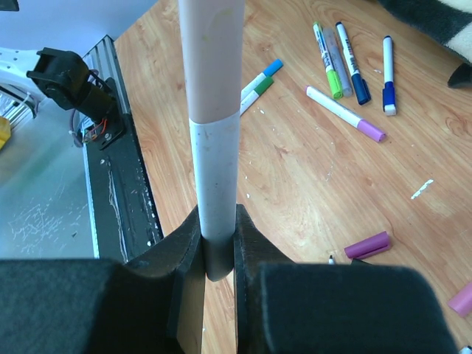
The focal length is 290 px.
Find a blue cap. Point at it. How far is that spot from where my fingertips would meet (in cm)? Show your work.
Where the fingertips would meet: pixel (221, 213), depth ~ 14.9 cm
Blue cap: pixel (277, 64), depth ~ 41.9 cm
Forward = object depth - fingertip depth = 41.9 - 14.9 = 27.0 cm
Right of the fingertips ~ 7.0 cm
Down from the fingertips ~ -18.2 cm
Total distance = sqrt(forward**2 + right**2 + down**2) = sqrt(27.0**2 + 7.0**2 + (-18.2)**2) = 33.3 cm
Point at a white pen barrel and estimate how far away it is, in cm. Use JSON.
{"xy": [387, 40], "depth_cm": 34.3}
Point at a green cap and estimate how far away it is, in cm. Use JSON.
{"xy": [333, 77], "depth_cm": 35.9}
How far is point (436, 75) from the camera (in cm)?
30.8
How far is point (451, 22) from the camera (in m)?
0.240
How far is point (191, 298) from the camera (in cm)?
8.2
